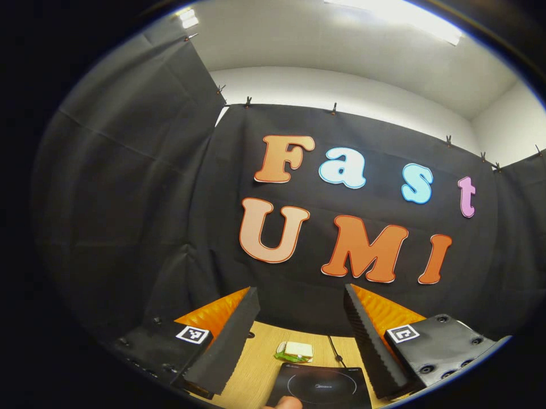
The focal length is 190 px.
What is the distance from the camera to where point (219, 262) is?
0.879 m

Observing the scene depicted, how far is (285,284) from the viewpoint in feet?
2.506

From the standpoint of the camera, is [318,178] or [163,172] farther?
[318,178]

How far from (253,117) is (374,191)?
35.80 inches

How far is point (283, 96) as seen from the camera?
7.095 ft

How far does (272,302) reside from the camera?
2.490 feet

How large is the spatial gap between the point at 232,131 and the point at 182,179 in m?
0.480

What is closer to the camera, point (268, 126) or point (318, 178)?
point (318, 178)

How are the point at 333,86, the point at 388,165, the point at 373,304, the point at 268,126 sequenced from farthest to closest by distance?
the point at 333,86
the point at 268,126
the point at 388,165
the point at 373,304

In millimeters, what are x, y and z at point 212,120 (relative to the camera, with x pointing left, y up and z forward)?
(414, 625, 1039)

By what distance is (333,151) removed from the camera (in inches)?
34.90

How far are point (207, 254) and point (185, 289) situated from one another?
0.252 metres

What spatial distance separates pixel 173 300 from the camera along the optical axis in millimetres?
653

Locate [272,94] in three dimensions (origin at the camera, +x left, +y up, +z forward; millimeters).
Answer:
(75, 1833, 2212)

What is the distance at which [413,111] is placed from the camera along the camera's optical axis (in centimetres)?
171.2

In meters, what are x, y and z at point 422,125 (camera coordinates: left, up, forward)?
(-2.008, 1.271, 1.637)

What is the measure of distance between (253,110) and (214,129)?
1.024ft

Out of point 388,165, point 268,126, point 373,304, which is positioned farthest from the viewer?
point 268,126

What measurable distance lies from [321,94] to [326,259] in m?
2.466

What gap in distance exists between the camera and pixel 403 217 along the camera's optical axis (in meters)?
0.697

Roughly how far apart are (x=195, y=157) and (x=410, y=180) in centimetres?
116.5

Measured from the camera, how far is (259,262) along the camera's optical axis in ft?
2.697

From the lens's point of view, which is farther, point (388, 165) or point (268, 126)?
point (268, 126)
